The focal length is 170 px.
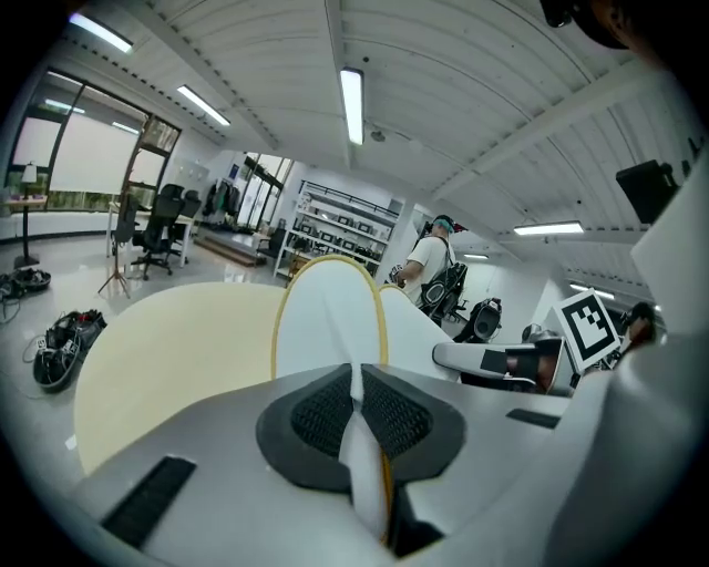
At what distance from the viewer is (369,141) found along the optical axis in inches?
91.04

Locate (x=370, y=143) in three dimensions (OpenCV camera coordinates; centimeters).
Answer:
(24.1, -236.4, 236.8)

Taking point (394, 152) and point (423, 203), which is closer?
point (394, 152)

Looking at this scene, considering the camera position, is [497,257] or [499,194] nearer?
[499,194]

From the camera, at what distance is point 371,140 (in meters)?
2.260

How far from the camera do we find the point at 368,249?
3.384 metres

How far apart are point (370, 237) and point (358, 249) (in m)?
0.368

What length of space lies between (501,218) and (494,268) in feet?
8.533

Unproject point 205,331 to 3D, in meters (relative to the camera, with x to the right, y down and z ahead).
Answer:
(-0.398, 0.130, 0.347)

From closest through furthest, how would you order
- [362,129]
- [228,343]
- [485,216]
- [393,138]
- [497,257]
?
[228,343], [362,129], [393,138], [485,216], [497,257]

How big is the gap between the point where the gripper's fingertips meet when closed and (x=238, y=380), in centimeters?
33.5

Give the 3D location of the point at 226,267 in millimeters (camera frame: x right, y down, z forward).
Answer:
(-2374, -276, 2628)

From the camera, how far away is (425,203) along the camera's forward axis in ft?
11.275

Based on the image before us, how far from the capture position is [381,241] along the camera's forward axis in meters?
3.197

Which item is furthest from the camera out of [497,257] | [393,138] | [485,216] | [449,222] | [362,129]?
[497,257]

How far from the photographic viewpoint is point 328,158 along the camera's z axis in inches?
128.10

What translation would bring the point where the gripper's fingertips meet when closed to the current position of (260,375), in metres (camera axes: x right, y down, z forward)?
(-0.219, 0.154, 0.205)

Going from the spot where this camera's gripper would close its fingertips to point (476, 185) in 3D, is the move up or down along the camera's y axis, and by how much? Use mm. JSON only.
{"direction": "up", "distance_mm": 1705}

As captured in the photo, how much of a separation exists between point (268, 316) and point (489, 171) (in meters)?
3.068

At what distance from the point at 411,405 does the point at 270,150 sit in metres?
5.009

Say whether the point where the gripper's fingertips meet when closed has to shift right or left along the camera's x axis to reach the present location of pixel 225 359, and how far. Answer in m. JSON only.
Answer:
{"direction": "left", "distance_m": 0.306}

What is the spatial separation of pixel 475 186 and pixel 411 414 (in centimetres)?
347.6

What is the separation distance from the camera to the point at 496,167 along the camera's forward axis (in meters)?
1.627

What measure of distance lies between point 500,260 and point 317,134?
20.271 feet

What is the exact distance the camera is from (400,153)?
2363mm

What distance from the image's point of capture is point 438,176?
100.90 inches
